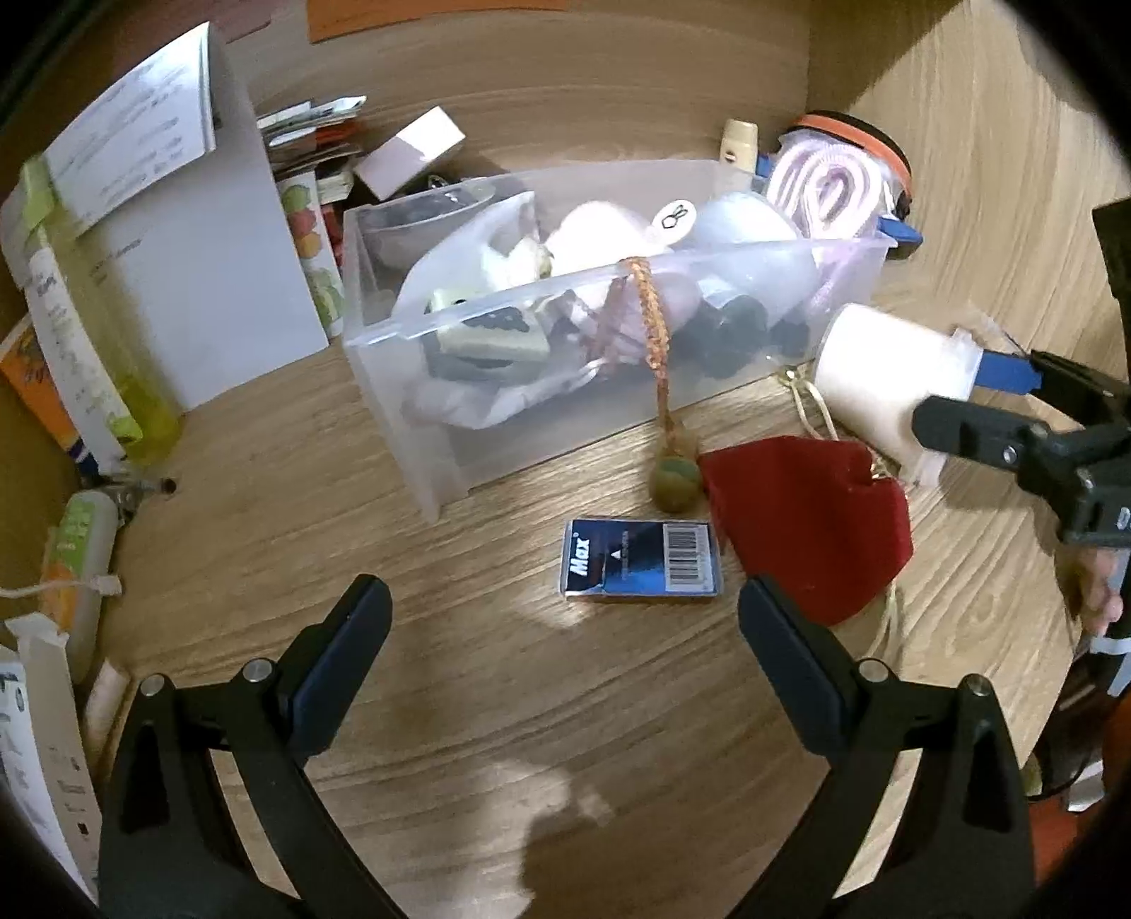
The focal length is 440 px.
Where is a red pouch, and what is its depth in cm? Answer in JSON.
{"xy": [803, 512], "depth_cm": 13.4}
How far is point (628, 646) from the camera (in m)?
0.119
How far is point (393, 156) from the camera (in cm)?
21.7
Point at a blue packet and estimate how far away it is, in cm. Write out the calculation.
Position in the image: (649, 560)
Edges: (562, 557), (718, 560)
Span in pixels = sqrt((718 - 562)^2 + (560 - 557)^2) = 156 px
Actual span ≈ 4.9 cm
Distance = focal length * actual span / span in pixels = 440 * 4.9 / 156 = 13.8 cm
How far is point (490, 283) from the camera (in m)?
0.134
